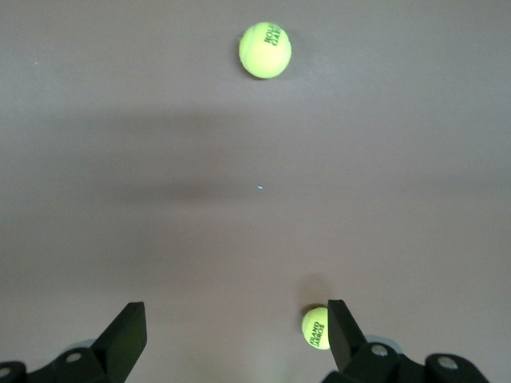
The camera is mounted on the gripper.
* **TCP correction for the ball at pixel (x=265, y=45):** right by 2 cm and up by 22 cm
* **forward distance from the gripper tips along the approach axis to the ball at pixel (x=265, y=45):** 24 cm
